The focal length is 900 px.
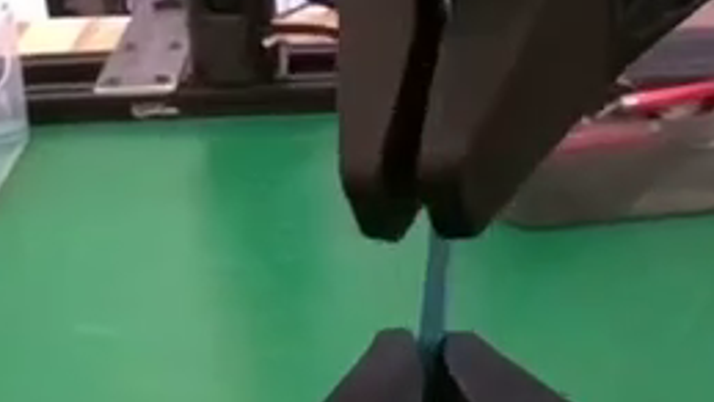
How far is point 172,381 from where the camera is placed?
35.5 cm

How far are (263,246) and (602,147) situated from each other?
0.17 meters

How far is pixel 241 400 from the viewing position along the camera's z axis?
0.34 m

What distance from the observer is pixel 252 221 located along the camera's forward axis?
1.481 ft

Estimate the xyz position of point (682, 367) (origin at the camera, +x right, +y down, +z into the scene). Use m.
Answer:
(0.129, 0.067, 0.355)

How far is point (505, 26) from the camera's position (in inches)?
3.52

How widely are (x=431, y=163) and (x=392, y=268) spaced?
0.33m

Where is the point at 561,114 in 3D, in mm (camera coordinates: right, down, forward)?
(23, -10, 101)

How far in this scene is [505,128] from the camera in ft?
0.30

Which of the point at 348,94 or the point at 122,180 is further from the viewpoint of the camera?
the point at 122,180

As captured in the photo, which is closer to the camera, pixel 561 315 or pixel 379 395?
pixel 379 395

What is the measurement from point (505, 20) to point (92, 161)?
451mm

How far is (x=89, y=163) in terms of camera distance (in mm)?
506

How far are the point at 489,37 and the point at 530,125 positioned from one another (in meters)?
0.01

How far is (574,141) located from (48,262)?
0.26 m

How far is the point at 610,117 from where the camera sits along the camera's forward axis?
1.418 feet

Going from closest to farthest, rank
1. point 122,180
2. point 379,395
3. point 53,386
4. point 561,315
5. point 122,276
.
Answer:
point 379,395 → point 53,386 → point 561,315 → point 122,276 → point 122,180

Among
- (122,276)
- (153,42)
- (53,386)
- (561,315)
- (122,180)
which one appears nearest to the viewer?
(53,386)

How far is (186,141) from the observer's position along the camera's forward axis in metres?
0.53

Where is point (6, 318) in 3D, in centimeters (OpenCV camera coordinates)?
(-15.4, 5.2, 39.0)

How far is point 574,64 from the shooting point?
101 mm

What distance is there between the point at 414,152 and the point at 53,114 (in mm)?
502

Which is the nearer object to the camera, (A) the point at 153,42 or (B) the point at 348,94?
(B) the point at 348,94
